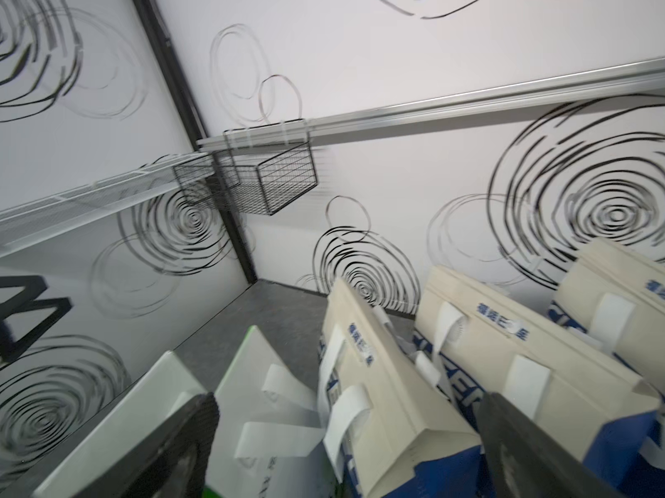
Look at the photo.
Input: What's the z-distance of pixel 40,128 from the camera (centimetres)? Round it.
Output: 57 centimetres
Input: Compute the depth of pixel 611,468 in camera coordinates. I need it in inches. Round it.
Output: 8 inches
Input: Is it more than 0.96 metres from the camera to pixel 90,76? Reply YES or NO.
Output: NO
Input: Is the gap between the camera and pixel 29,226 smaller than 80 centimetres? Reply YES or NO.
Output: YES
